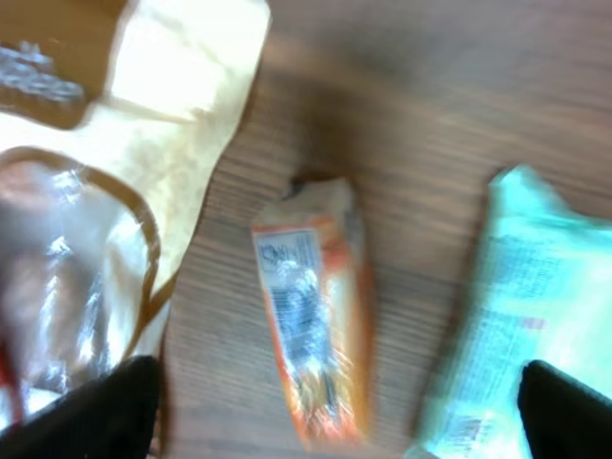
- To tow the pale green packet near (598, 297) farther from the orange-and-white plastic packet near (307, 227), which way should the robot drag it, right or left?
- right
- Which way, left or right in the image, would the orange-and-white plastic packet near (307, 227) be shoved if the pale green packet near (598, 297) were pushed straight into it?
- left
